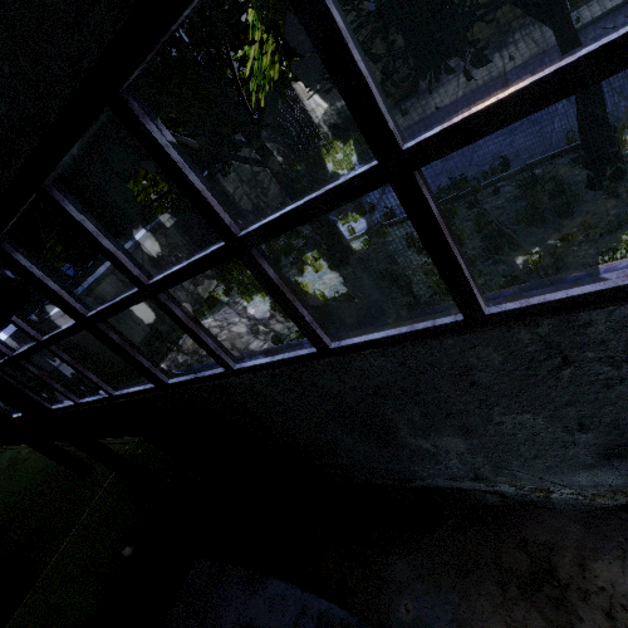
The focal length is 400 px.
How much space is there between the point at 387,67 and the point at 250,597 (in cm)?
728

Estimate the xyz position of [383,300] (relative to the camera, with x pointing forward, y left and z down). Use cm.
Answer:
(853, -149, -27)

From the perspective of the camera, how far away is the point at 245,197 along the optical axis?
20235 millimetres

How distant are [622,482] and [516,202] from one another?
681 cm

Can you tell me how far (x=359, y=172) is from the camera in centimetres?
224

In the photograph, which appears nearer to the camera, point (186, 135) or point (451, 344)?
point (451, 344)

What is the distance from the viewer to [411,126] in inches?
710

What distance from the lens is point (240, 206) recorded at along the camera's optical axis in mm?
19821

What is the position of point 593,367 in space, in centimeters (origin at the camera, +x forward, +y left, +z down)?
(254, -181, 35)

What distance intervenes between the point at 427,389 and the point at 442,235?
1461mm

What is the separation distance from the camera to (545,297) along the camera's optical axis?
2.40 meters

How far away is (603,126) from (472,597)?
735 centimetres

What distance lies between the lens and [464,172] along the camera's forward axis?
37.1ft

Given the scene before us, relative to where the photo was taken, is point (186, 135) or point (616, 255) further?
point (186, 135)

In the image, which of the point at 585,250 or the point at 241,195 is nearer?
the point at 585,250

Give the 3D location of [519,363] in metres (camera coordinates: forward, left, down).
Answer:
(2.74, -1.43, 0.35)

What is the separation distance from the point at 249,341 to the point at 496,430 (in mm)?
8451

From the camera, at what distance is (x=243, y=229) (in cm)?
294

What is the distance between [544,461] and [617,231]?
479 cm

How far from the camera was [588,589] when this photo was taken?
10.9 feet

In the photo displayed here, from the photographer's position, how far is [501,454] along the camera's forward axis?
356 cm

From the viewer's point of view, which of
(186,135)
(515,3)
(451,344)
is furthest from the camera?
(186,135)

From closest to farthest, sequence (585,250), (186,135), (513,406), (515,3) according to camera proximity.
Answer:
(513,406), (515,3), (585,250), (186,135)
